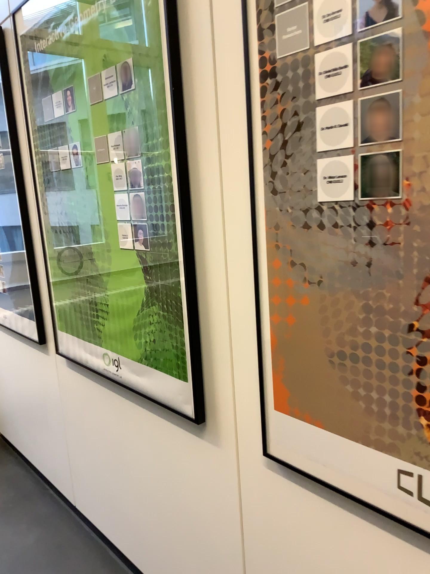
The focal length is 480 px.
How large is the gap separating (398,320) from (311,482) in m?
0.47

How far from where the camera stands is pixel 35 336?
2168 mm

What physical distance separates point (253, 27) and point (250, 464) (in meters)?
0.98

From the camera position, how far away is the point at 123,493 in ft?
5.88

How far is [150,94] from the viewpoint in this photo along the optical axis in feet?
3.94

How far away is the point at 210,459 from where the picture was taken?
4.33ft

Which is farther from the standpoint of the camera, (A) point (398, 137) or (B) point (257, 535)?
(B) point (257, 535)

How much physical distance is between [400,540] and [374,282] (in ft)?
1.62

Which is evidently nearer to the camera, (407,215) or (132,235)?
(407,215)

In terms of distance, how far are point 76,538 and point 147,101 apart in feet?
6.06

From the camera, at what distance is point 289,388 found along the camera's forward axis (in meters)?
1.01

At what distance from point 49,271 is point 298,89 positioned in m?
1.37

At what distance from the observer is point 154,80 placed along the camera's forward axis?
118 cm

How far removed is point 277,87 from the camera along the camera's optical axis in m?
0.90

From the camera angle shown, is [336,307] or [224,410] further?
[224,410]

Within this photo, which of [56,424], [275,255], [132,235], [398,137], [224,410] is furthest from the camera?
[56,424]

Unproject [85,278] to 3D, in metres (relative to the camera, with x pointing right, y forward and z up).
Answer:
(-0.45, 1.65, 0.01)

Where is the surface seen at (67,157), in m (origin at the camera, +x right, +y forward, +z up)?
(-0.50, 1.62, 0.42)

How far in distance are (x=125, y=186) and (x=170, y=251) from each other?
26 centimetres

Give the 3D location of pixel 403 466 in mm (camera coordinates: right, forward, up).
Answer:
(329, 829, -323)

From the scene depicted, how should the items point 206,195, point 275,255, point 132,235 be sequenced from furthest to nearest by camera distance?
point 132,235 → point 206,195 → point 275,255

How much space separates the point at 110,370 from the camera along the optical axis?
163 centimetres

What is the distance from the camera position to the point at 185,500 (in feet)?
4.78
